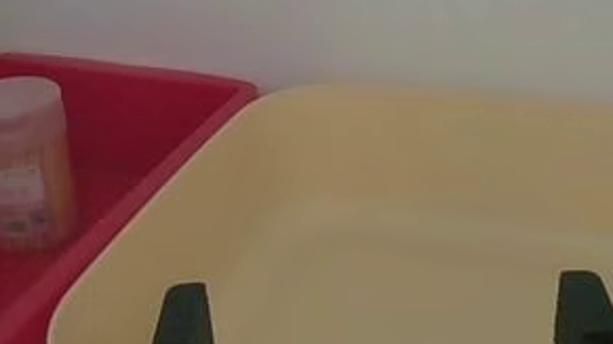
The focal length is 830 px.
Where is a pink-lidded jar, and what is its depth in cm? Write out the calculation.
Location: (13, 119)
Edge pixels: (4, 78), (40, 247)
Size in the image = sqrt((40 - 4)**2 + (247 - 78)**2) = 173 px
Physical size ~ 8.8 cm
Depth = focal length * physical size / size in the image = 830 * 8.8 / 173 = 42.2 cm
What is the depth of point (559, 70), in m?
0.417
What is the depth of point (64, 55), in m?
0.498
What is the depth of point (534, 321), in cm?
37.8
